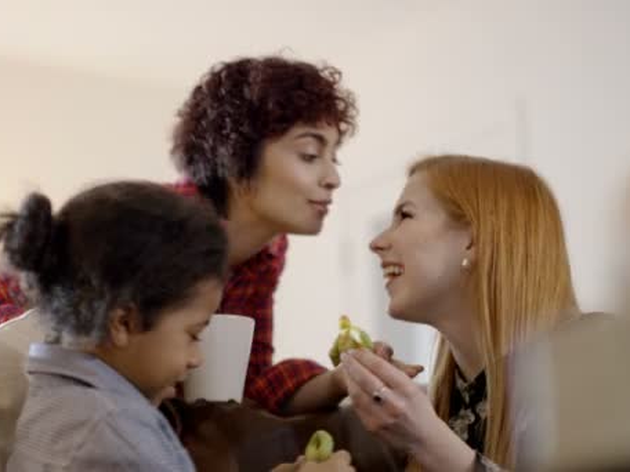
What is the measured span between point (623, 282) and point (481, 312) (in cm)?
101

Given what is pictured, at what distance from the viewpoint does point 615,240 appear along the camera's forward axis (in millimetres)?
225

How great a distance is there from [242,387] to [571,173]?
5.80 feet

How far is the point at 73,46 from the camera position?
142 inches

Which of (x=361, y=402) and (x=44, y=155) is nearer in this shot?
(x=361, y=402)

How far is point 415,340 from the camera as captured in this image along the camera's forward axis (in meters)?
3.17

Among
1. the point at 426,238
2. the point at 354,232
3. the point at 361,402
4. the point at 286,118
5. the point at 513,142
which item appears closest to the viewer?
the point at 361,402

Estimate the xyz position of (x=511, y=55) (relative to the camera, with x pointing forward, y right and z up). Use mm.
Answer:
(2944, 647, 593)

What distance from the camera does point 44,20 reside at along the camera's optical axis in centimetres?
335

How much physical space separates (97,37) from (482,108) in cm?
157

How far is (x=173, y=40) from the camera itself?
11.9 ft

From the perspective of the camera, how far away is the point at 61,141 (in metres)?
3.76

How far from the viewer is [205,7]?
3.31m

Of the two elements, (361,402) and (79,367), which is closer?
(79,367)

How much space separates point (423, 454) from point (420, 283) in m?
0.31

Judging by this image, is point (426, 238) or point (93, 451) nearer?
point (93, 451)

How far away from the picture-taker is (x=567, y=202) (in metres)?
2.68

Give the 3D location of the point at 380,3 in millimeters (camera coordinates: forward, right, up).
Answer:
(3298, 242, 860)

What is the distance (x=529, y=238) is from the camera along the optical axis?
122 centimetres

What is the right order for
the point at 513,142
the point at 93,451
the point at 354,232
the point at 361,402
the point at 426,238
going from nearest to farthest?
the point at 93,451 < the point at 361,402 < the point at 426,238 < the point at 513,142 < the point at 354,232

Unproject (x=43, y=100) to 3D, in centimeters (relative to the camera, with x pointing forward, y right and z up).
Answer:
(374, -115, 58)

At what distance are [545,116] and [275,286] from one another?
150cm

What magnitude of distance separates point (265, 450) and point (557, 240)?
49 centimetres
